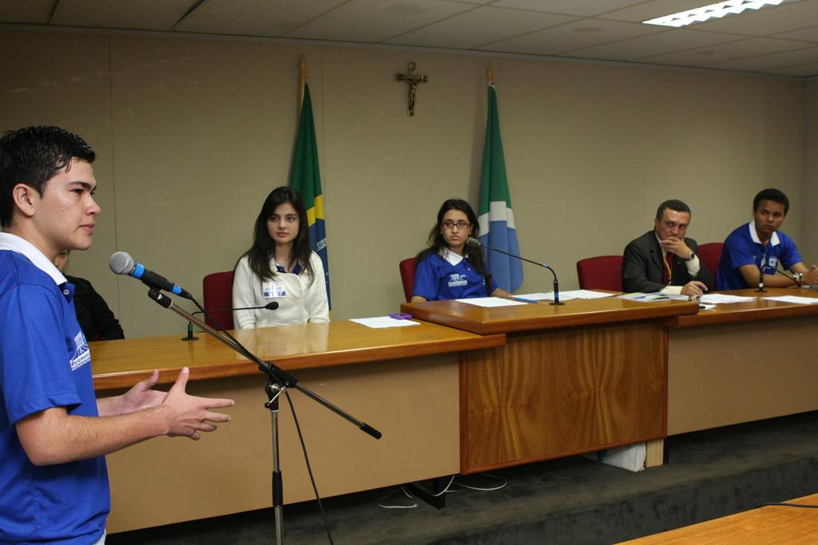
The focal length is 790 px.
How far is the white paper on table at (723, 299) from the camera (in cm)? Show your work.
Endpoints: (699, 299), (754, 298)
Physical size: about 28.8 cm
Size in the image = sqrt((754 - 699)^2 + (299 - 298)^2) = 55 px
Distance from the camera = focal length * physical size / size in the image = 790 * 28.8 / 55 = 413.7 cm
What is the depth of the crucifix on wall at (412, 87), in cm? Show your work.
Endpoints: (398, 72), (413, 116)
Physical size: about 33.3 cm
Size in the image = sqrt((413 - 398)^2 + (116 - 72)^2) = 46 px
Distance from the camera = focal length * physical size / size in the image = 790 * 33.3 / 46 = 571.9 cm
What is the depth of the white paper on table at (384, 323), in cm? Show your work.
Endpoints: (349, 320), (419, 324)
Physical size: about 30.0 cm
Size in the image = sqrt((419 - 349)^2 + (324 - 320)^2) = 70 px
Distance from the camera = focal length * physical size / size in the image = 790 * 30.0 / 70 = 338.6 cm
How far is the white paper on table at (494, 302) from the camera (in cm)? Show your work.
Endpoints: (458, 302), (524, 302)
Physical size: about 30.8 cm
Size in the image = 524 - 458 = 66 px
Distance from the camera = focal length * physical size / size in the image = 790 * 30.8 / 66 = 368.7 cm
